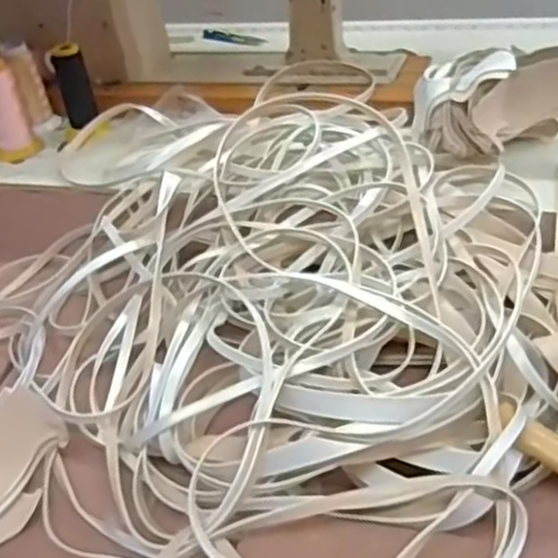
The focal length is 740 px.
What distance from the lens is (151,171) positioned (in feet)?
2.703

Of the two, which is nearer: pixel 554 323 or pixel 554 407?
pixel 554 407

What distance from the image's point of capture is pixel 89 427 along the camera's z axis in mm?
667

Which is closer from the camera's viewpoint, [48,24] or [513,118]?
[513,118]

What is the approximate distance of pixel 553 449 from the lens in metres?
0.541

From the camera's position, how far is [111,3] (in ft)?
3.182

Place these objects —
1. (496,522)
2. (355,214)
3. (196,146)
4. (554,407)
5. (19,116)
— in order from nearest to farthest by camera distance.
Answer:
(496,522) < (554,407) < (355,214) < (196,146) < (19,116)

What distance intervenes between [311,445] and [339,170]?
317mm

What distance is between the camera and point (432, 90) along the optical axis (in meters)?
0.755

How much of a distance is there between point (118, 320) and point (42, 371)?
92 millimetres

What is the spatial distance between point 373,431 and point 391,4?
1703mm

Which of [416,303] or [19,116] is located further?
[19,116]

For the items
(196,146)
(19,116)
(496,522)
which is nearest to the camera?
(496,522)

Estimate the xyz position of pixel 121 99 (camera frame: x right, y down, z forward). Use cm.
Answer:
(-20.4, -23.5, 96.1)

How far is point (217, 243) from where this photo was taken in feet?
2.455

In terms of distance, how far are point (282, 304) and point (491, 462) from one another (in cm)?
25.0

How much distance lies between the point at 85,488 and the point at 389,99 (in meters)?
0.559

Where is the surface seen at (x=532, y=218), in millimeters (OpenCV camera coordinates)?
(241, -58, 702)

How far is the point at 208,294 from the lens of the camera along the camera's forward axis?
2.342ft

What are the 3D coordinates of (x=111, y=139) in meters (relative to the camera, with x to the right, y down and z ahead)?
(-0.207, -0.174, 0.915)

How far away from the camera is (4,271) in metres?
0.859

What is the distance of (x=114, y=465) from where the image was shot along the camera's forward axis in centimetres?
62.2

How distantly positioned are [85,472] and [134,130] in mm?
436
